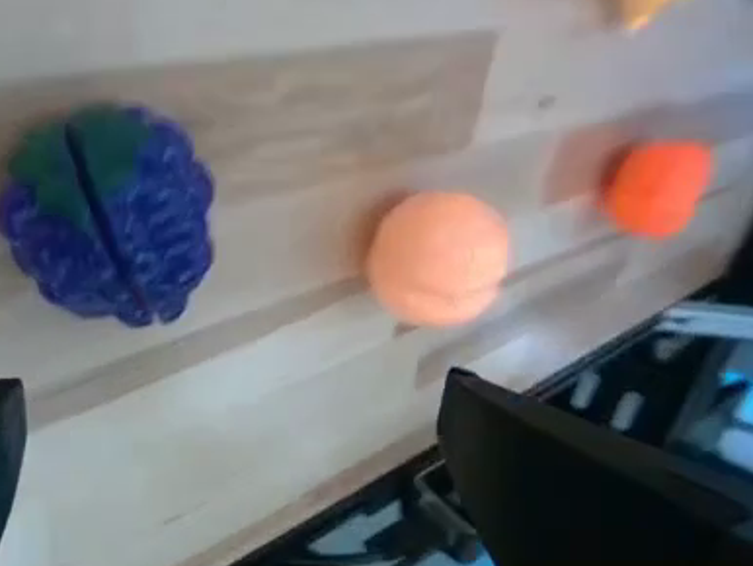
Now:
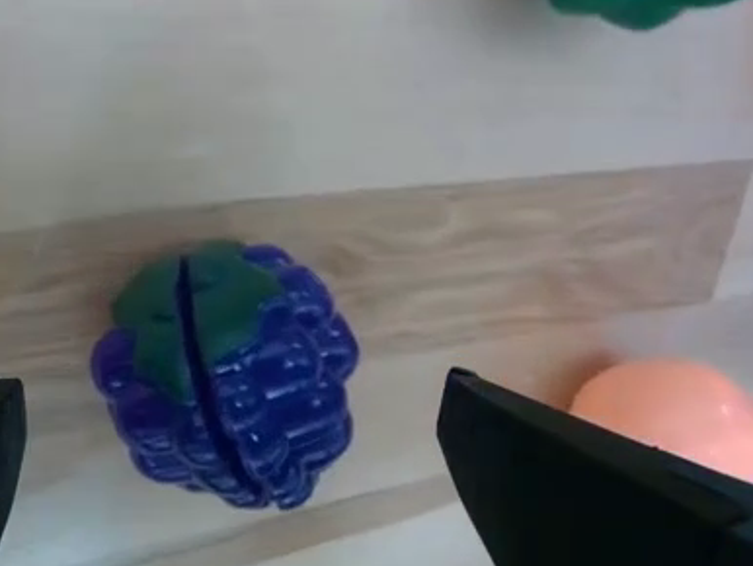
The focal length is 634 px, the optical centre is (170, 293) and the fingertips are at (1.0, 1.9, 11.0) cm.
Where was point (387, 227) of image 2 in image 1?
[229, 90]
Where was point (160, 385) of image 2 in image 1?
[63, 220]
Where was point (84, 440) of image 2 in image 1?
out of view
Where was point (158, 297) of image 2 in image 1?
[50, 153]
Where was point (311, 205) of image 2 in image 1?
[166, 72]
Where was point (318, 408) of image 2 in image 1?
[188, 232]
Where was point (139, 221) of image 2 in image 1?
[19, 91]
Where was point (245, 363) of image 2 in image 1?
[131, 198]
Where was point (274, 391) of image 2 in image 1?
[154, 218]
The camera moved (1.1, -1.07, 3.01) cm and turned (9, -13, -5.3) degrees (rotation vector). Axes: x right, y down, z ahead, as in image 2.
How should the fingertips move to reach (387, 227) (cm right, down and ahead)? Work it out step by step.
Match in image 1: (229, 90)
Lens distortion: small
With the camera's turn undone = (229, 90) rotated by (-9, 13, 5.3) degrees = (389, 201)
Parallax in y = 201 − 227 = -26 px
Pixels from centre = 201 − 293 = -92 px
Depth = (focal length × move down − pixels from centre × move ahead) ÷ parallax = (634 × (-1.07) − (-92) × 3.01) ÷ (-26) = (-678.38 − (-276.92)) ÷ (-26) = -401.46 ÷ (-26) = 15.4 cm
Right of the camera = (x − centre x) × depth ÷ focal length = (387 − 170) × 15.4 ÷ 634 = 5.3 cm
Down from the camera = (y − centre y) × depth ÷ focal length = (227 − 293) × 15.4 ÷ 634 = -1.6 cm
Offset = (right, down, depth) − fingertips = (5.3, -1.6, 15.4) − (1.0, 1.9, 11.0) = (4.3, -3.5, 4.4) cm
Between the fingers? no
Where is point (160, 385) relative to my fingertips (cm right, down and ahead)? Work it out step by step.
Match in image 1: (63, 220)
Lens distortion: small
With the camera's turn undone = (63, 220) rotated by (-9, 13, 5.3) degrees = (211, 318)
Parallax in y = 318 − 385 = -67 px
Pixels from centre = 318 − 293 = 25 px
Depth = (focal length × move down − pixels from centre × move ahead) ÷ parallax = (634 × (-1.07) − 25 × 3.01) ÷ (-67) = (-678.38 − 75.25) ÷ (-67) = -753.63 ÷ (-67) = 11.2 cm
Right of the camera = (x − centre x) × depth ÷ focal length = (160 − 170) × 11.2 ÷ 634 = -0.2 cm
Down from the camera = (y − centre y) × depth ÷ focal length = (385 − 293) × 11.2 ÷ 634 = 1.6 cm
Offset = (right, down, depth) − fingertips = (-0.2, 1.6, 11.2) − (1.0, 1.9, 11.0) = (-1.2, -0.3, 0.2) cm
Between the fingers? yes
